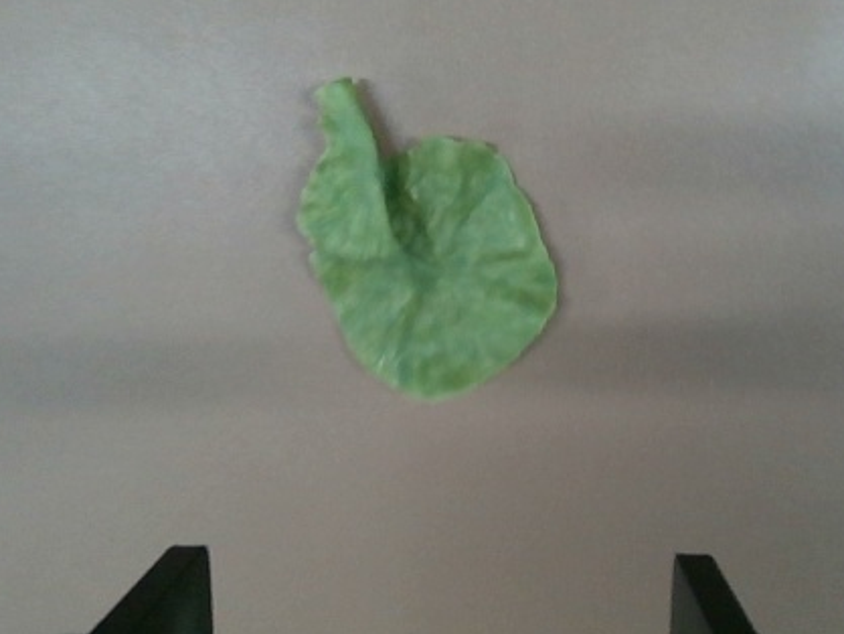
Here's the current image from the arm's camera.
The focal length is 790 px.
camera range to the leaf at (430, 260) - 0.350 metres
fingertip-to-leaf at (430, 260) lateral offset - Left by 0.018 metres
